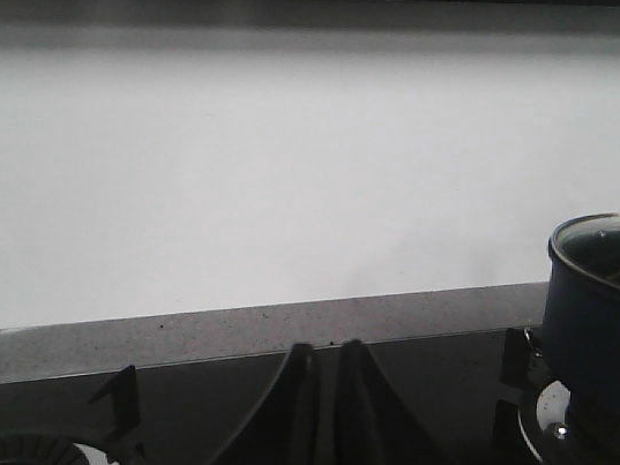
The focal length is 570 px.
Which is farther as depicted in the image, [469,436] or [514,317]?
[514,317]

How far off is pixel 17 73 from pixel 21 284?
0.645 feet

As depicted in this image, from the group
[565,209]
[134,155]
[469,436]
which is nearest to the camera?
[469,436]

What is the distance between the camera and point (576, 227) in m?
0.414

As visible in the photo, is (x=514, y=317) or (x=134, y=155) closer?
(x=134, y=155)

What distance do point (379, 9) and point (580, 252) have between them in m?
0.276

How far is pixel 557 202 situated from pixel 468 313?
6.43 inches

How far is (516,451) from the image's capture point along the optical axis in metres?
0.406

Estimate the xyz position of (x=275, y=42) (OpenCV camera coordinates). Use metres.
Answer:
(-0.031, -0.170, 0.509)

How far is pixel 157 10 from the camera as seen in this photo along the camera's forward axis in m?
0.477

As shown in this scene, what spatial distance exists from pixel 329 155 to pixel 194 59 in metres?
0.153

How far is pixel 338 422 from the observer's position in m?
0.092

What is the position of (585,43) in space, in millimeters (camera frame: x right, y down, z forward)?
(274, -188, 558)

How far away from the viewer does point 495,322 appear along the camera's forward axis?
0.577m

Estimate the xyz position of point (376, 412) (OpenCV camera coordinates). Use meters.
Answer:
(0.009, 0.025, 0.078)

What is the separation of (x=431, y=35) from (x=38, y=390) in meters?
0.457

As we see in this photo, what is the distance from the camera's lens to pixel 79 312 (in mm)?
573

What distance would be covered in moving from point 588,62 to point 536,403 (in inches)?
13.59

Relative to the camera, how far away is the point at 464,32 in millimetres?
535

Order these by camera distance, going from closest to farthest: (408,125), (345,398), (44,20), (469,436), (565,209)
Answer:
(345,398) → (469,436) → (44,20) → (408,125) → (565,209)

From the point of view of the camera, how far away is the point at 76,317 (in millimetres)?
576

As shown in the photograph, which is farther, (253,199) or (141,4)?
(253,199)

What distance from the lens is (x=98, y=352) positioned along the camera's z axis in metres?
0.527
